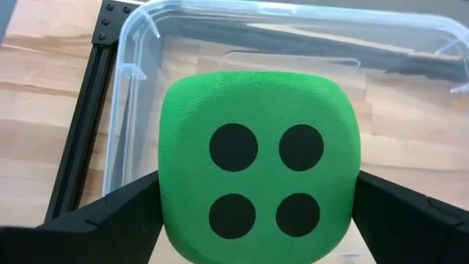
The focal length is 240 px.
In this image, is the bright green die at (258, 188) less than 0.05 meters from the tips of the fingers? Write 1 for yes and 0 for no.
1

